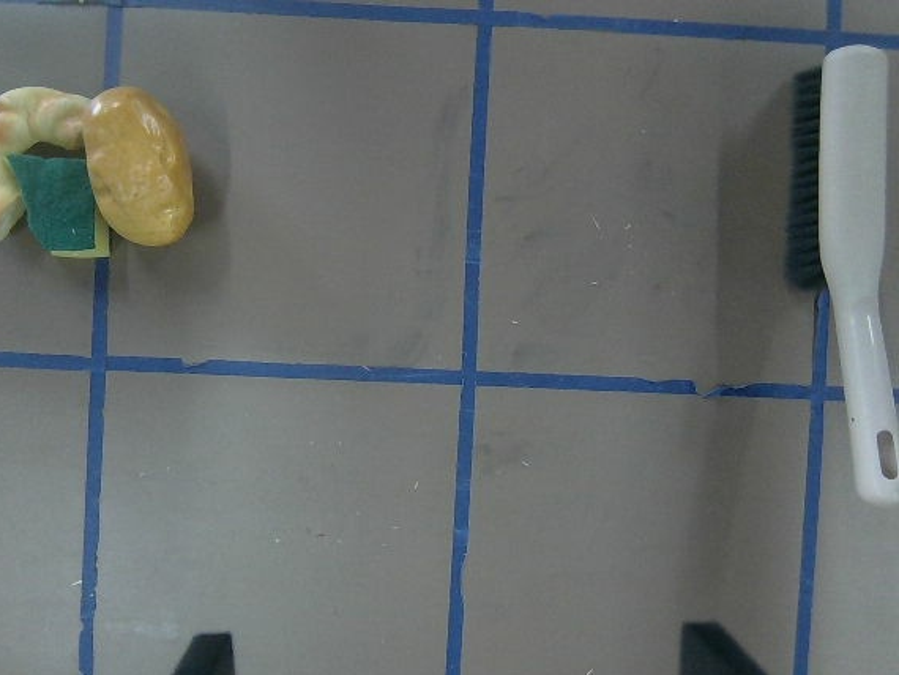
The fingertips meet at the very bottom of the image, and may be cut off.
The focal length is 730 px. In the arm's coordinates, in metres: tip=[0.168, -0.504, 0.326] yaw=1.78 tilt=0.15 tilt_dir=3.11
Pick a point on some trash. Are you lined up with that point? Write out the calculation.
Trash: at (78, 175)
Going straight down, the gripper lands at: (403, 489)
Gap right in the picture ≈ -0.198 m
Gap up in the picture ≈ 0.202 m
Picture right, in the arm's axes = (cos(yaw), sin(yaw)) = (cos(1.78), sin(1.78)) = (-0.208, 0.978)
Picture up, in the arm's axes = (-sin(yaw), cos(yaw)) = (-0.978, -0.208)
Move = gap right × picture right + gap up × picture up = -0.198 × (-0.208, 0.978) + 0.202 × (-0.978, -0.208) = (-0.156, -0.236) m
New position = tip + move = (0.168, -0.504) + (-0.156, -0.236) = (0.012, -0.740) m
Distance to move = √((-0.156)² + (-0.236)²) = 0.283 m
Lined up (within 0.02 m)? 0.283 ≥ 0.02, so no
